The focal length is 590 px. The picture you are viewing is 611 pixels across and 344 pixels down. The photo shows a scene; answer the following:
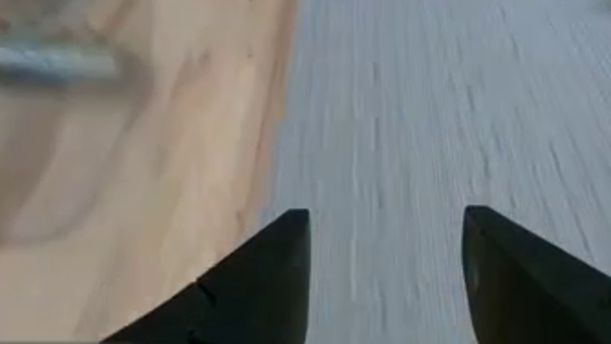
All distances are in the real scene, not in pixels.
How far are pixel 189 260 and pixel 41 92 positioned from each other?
135mm

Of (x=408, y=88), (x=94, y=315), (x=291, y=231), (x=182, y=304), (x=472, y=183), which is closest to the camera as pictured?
(x=182, y=304)

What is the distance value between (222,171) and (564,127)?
184mm

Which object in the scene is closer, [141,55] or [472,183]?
[472,183]

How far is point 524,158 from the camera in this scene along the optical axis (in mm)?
294

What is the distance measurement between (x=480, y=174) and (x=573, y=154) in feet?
0.184

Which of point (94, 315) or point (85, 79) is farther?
point (85, 79)

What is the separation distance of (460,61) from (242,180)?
173 mm

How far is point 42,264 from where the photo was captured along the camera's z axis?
0.229 meters

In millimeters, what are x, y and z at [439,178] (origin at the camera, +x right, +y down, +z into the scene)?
(64, 3, 278)

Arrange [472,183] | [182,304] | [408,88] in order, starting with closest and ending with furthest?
[182,304] < [472,183] < [408,88]

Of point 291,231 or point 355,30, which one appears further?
point 355,30

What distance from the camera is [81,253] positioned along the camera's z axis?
0.771 ft

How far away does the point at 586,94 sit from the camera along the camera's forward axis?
1.114 ft

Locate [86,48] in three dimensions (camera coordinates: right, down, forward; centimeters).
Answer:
(-11.6, -6.6, 31.6)

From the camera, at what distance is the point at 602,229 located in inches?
10.31

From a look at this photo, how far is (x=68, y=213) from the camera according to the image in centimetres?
24.8

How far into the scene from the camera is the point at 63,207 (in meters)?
0.249

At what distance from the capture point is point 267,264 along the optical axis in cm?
8.2

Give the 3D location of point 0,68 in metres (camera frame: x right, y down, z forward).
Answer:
(-0.161, -0.055, 0.317)

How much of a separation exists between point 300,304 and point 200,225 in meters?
0.161

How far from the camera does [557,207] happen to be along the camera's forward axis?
0.882 ft

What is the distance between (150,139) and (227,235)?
0.221 feet
